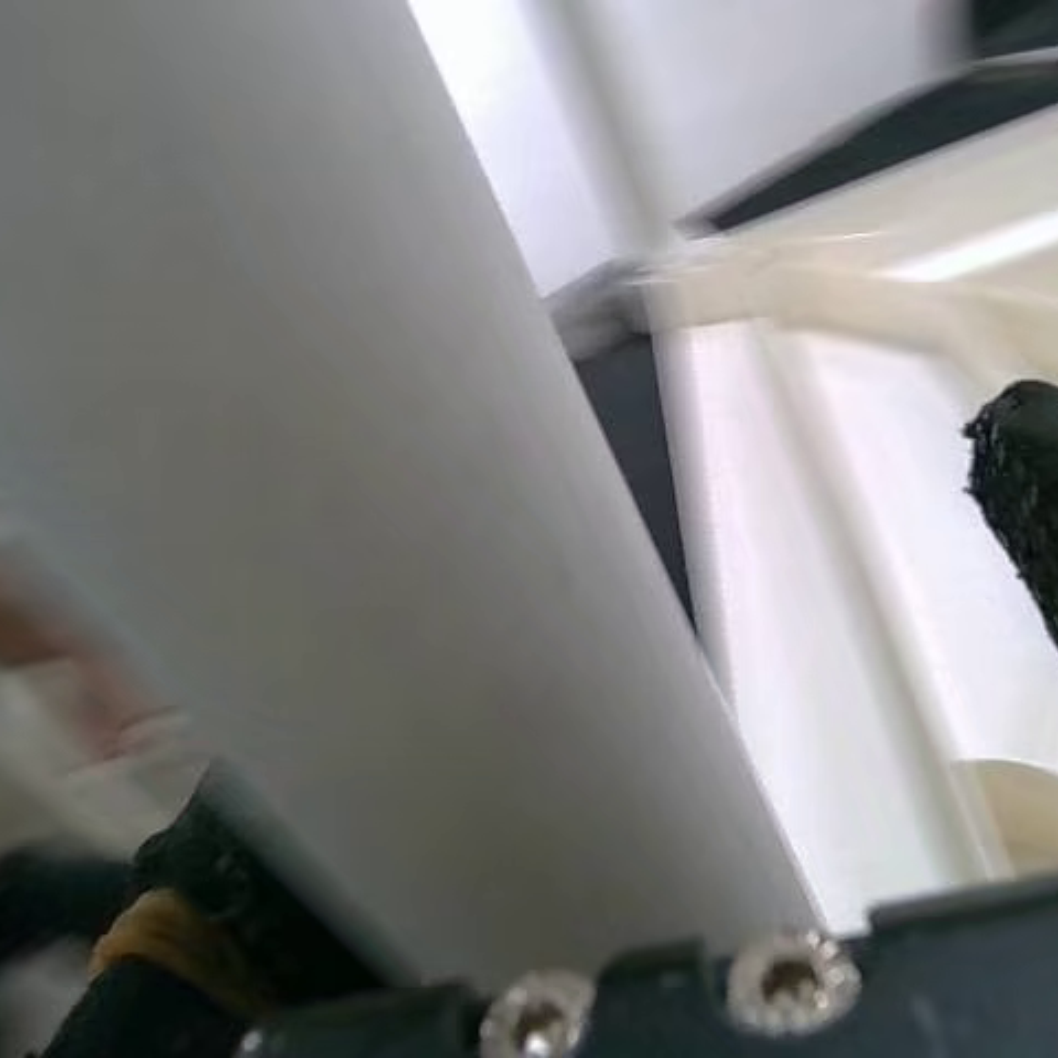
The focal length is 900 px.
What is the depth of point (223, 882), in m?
0.074
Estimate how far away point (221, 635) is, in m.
0.064
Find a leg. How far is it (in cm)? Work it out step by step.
Pixel: (366, 483)
Edge pixels: (78, 596), (569, 373)
Apparent size = sqrt((569 - 78)**2 + (596 - 373)**2) = 539 px
True size ~ 3.9 cm
Depth = focal length * true size / apparent size = 900 * 3.9 / 539 = 6.5 cm
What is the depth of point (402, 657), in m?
0.069
